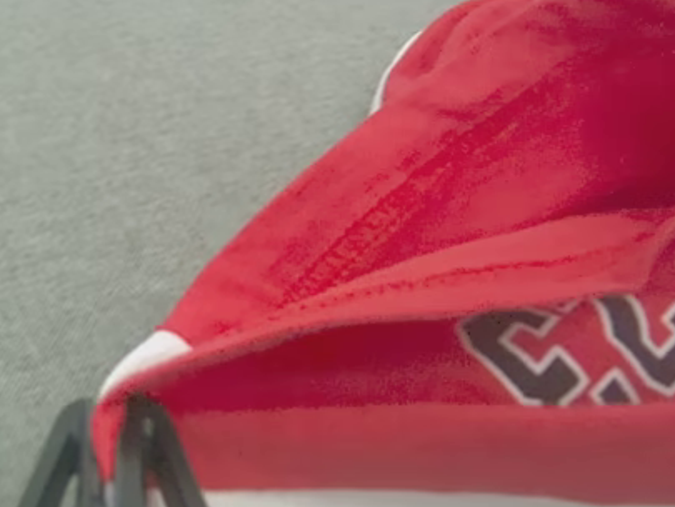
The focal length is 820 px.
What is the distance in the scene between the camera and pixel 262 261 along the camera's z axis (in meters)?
0.16

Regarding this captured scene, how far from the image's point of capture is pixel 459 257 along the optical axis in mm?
168

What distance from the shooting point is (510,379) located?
153 millimetres

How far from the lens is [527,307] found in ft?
0.51

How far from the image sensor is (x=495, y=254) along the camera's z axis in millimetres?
170

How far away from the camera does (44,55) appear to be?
25.0 cm

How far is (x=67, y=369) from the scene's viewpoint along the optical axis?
157mm

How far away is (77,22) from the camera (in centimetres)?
27.4

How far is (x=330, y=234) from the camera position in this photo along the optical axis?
0.540 feet

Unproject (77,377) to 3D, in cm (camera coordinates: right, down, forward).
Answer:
(-5.1, 2.4, 15.6)
